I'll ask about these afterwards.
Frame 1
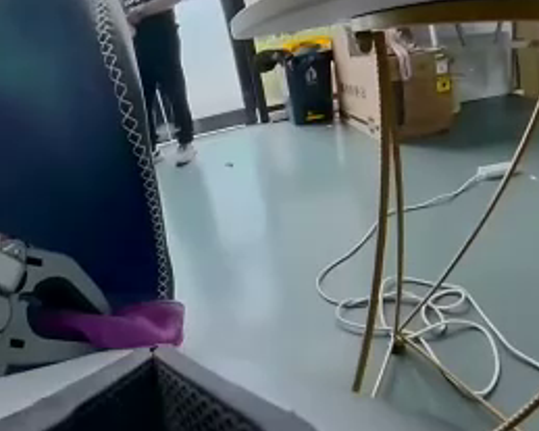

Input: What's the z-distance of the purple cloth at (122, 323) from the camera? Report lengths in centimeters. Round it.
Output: 24 cm
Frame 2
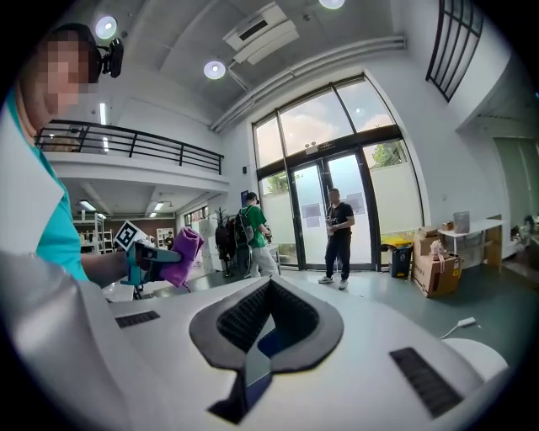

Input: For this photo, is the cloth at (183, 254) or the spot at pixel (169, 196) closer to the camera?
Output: The cloth at (183, 254)
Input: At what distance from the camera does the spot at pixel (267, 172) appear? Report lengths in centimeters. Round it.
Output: 334 cm
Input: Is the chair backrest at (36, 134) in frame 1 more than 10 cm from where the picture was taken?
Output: Yes
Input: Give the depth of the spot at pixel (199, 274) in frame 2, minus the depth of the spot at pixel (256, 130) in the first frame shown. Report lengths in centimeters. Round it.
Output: 88 cm
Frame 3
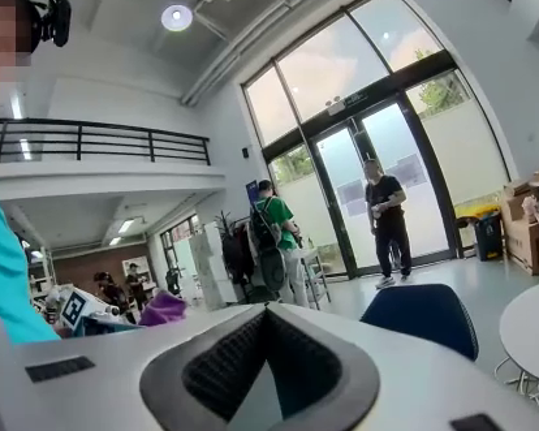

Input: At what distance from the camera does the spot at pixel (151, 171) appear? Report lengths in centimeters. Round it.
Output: 297 cm
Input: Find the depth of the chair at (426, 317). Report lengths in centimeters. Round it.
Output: 51 cm
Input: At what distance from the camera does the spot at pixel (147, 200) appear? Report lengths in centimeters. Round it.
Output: 421 cm
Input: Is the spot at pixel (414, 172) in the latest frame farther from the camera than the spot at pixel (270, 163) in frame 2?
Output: No
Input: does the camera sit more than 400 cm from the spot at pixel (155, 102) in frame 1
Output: No
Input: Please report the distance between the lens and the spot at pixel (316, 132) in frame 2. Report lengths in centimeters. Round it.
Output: 261 cm
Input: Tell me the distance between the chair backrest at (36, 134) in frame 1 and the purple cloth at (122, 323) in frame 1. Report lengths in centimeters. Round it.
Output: 20 cm
